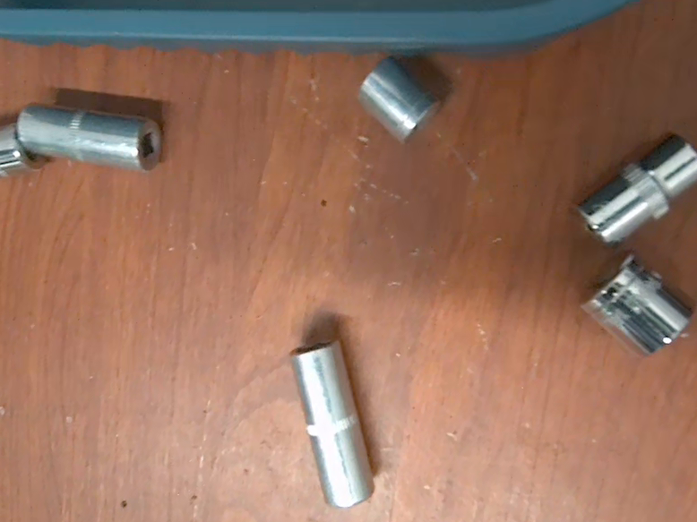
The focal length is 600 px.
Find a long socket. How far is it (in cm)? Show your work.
Location: (331, 427)
Edges: (313, 347), (354, 506)
Size in pixels = √((354 - 313)² + (506 - 347)²) = 164 px
Actual size ≈ 4.9 cm
Distance = focal length × actual size / size in pixels = 600 × 4.9 / 164 = 17.9 cm
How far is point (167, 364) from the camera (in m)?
0.22
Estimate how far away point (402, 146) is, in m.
0.18
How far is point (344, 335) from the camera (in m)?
0.20
